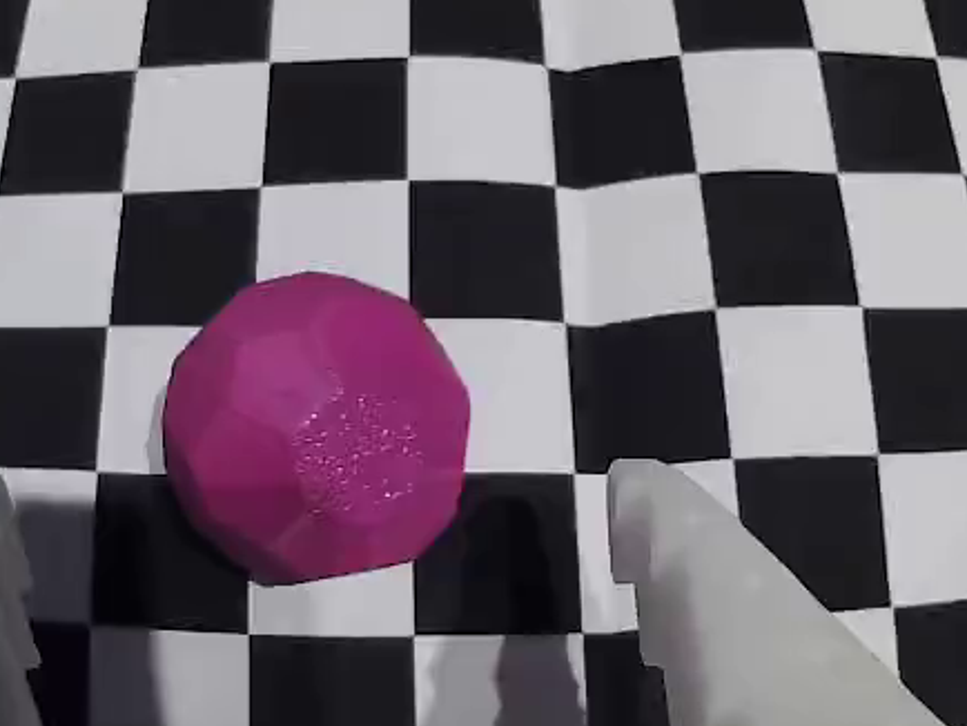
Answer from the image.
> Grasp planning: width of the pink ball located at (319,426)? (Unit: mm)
about 32 mm
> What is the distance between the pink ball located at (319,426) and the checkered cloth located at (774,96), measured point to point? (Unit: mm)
about 86 mm
